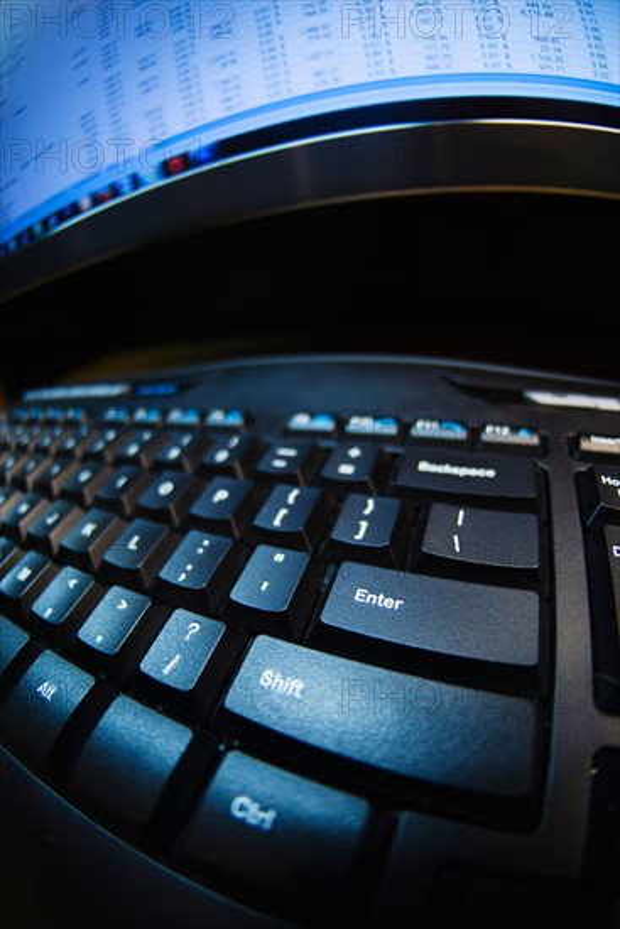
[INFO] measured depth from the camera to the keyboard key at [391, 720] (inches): 3
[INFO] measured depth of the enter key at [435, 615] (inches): 4
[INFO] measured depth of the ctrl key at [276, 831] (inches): 3
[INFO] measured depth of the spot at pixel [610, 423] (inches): 5
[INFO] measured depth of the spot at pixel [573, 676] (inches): 3
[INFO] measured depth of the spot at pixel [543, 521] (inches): 4
